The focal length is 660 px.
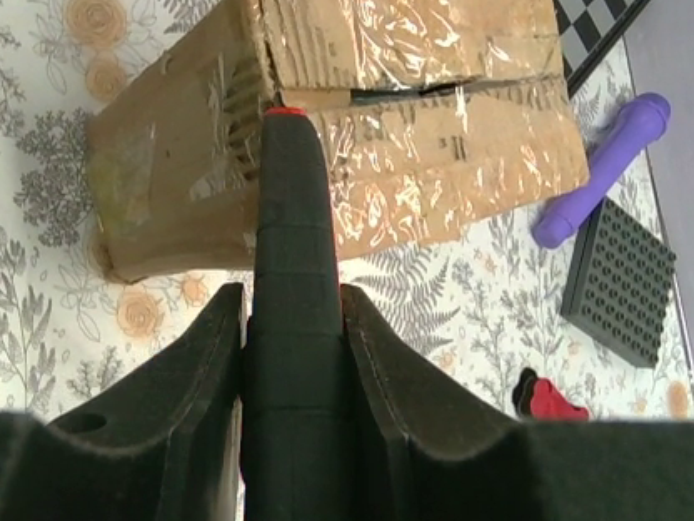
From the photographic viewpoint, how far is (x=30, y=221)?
364 millimetres

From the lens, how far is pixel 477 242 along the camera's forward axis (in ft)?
1.878

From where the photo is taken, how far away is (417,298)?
528mm

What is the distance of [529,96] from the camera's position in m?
0.287

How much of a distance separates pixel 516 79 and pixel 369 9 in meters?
0.078

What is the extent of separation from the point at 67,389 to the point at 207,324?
0.297 m

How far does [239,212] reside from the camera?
0.785ft

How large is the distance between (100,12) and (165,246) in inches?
7.50

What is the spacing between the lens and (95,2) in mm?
394

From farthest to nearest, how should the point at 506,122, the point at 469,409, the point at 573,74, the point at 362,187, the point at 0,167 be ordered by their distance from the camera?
the point at 573,74 > the point at 0,167 > the point at 506,122 > the point at 362,187 > the point at 469,409

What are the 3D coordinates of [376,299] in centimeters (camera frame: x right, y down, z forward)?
(2.1, 2.9, 50.4)

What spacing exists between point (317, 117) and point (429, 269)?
1.089ft

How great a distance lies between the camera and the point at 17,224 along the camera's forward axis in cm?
36.0

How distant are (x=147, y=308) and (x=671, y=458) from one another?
15.47 inches

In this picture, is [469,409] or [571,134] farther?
[571,134]

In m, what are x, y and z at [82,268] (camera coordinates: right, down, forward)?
(-0.157, 0.005, 0.379)

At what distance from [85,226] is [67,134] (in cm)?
5.7

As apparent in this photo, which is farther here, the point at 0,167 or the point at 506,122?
the point at 0,167

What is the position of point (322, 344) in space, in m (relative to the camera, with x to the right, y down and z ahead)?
(-0.004, 0.014, 0.115)

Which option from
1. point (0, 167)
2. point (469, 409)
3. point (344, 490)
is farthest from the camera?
point (0, 167)

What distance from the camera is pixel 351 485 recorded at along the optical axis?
0.339ft

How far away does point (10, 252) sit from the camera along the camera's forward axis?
35.7cm

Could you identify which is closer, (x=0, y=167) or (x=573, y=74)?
(x=0, y=167)
